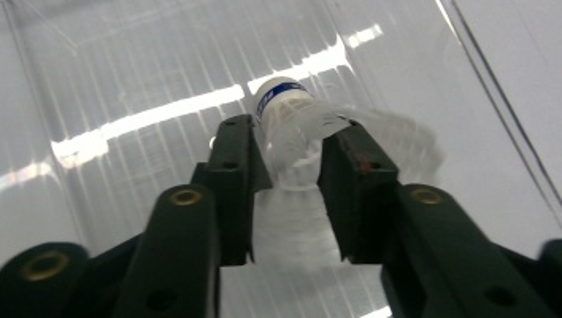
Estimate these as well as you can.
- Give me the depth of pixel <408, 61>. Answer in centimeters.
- About 18.2 centimeters.
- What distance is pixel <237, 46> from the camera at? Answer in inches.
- About 7.0 inches.
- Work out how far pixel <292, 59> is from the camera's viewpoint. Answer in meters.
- About 0.178 meters.
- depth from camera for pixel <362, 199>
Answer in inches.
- About 3.3 inches.
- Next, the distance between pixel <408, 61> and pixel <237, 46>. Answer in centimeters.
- About 8.9 centimeters.
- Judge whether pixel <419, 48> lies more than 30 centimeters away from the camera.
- No.
